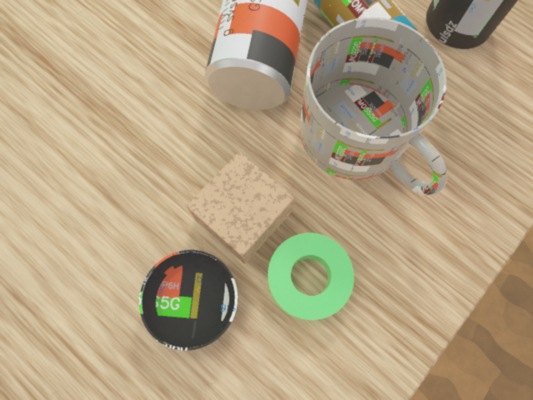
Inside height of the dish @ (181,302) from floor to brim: 0.023 m
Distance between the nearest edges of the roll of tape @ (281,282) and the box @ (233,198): 0.013 m
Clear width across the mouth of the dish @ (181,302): 0.071 m
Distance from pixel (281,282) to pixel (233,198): 0.075 m
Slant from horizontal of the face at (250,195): 0°
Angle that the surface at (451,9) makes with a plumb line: 0°
